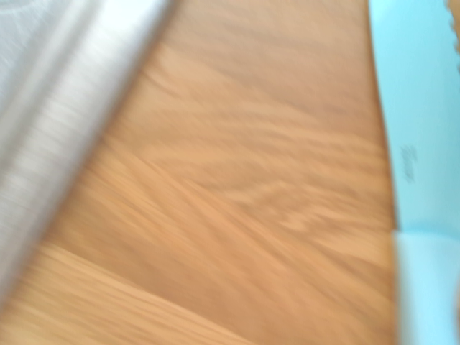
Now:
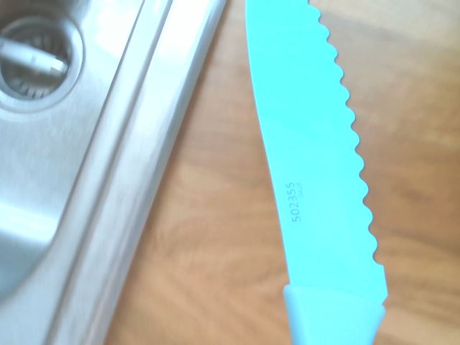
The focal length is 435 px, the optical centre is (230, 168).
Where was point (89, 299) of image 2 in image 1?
[37, 182]
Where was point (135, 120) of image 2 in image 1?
out of view
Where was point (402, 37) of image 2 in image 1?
out of view
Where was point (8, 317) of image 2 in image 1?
out of view
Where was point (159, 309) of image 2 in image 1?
[116, 206]
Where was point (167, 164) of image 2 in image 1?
[146, 45]
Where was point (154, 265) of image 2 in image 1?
[116, 157]
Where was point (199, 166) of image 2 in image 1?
[183, 53]
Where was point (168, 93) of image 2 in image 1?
out of view
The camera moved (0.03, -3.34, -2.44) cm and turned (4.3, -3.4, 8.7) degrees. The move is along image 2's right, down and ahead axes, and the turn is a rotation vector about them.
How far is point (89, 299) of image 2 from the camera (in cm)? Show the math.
Same point in image 1: (37, 182)
Lens distortion: small
Without the rotation = (37, 182) rotated by (-4.3, 3.4, -8.7) degrees = (72, 241)
Shift in y = 241 - 299 = -58 px
Pixels from centre = 241 - 168 = 73 px
Depth = (focal length · move down - pixels from centre · move ahead) / shift = (435 · (-3.34) - 73 · (-2.44)) / (-58) = (-1452.9 - (-178.12)) / (-58) = -1274.78 / (-58) = 22.0 cm
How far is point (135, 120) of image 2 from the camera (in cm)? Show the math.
Same point in image 1: out of view, so can't triangulate
Estimated depth ≈ 23.0 cm
